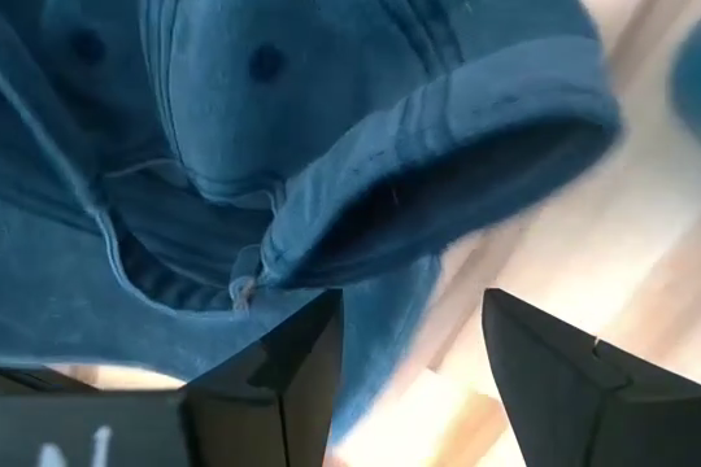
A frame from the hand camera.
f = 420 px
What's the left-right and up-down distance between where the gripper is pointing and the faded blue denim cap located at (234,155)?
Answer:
left by 2.0 in / up by 1.4 in
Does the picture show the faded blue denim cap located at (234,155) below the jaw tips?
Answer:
no
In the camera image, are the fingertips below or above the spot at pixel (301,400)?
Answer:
above
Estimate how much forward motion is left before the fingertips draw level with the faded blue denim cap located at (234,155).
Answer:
about 1.0 in
